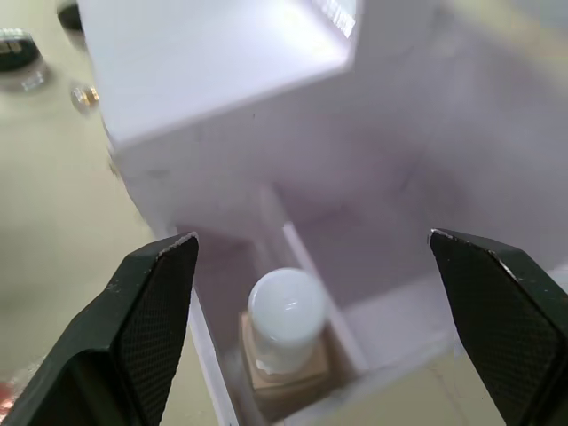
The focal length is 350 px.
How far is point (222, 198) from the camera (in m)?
0.182
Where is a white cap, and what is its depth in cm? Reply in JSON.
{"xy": [287, 299], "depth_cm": 11.1}
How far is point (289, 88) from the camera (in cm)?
15.1
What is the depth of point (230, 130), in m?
0.153
